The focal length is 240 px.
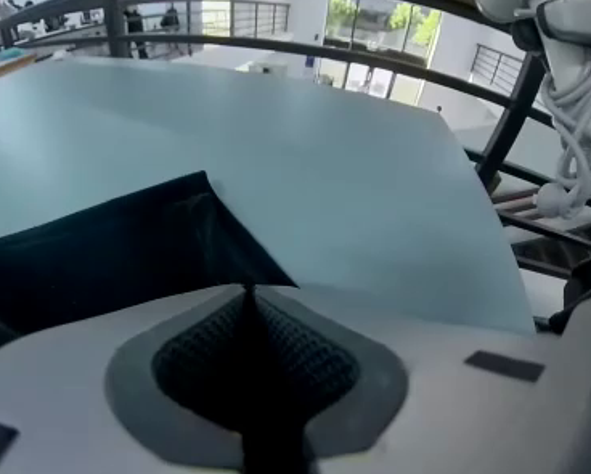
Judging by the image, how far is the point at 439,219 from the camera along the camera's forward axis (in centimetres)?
21.8

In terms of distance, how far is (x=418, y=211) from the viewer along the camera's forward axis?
0.22m

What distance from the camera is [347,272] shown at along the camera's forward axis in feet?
0.55

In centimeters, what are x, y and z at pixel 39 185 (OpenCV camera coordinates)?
(-24.0, -3.1, 15.1)

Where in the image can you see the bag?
(50, 267)

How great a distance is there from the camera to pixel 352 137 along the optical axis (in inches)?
11.58

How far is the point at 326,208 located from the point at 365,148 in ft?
0.41

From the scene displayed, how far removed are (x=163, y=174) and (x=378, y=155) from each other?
0.24 metres

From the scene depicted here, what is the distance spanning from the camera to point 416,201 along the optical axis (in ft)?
0.75

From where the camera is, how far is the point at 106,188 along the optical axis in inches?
6.65

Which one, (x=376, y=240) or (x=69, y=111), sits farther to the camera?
(x=69, y=111)

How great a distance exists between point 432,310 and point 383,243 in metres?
0.06

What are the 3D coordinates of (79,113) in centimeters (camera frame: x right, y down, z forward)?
(-31.7, -16.5, 23.6)

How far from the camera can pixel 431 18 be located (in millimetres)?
4221

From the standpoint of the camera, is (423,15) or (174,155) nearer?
(174,155)

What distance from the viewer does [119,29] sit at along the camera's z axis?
540 millimetres

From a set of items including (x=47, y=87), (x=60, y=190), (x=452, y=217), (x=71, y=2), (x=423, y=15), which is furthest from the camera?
(x=423, y=15)

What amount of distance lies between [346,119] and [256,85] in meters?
0.18
